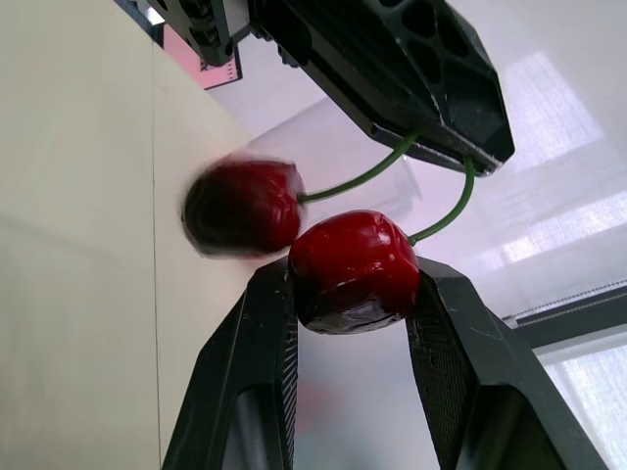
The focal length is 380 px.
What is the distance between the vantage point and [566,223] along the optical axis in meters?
0.633

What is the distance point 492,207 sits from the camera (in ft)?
2.227

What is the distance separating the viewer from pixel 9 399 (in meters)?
0.222

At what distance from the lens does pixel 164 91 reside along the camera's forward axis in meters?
0.527

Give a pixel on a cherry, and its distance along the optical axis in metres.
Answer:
[354,266], 0.074 metres

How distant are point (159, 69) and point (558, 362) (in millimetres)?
732

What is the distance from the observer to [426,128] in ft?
0.260

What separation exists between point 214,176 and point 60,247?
268 mm

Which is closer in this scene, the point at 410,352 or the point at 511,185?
the point at 410,352

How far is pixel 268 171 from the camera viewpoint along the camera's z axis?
89 millimetres

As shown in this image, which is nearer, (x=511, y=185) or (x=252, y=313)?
(x=252, y=313)

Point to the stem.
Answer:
(363,177)

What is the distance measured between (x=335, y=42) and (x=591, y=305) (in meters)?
0.677

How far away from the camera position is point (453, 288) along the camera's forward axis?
0.076 meters

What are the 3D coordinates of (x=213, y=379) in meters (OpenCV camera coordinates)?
(-0.016, 0.023, 0.060)

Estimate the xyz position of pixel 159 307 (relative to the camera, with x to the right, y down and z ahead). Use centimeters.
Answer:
(-14.8, 6.8, 35.9)

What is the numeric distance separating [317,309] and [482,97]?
57mm

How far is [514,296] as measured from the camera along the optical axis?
0.638 m

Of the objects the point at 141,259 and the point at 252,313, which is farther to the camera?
the point at 141,259
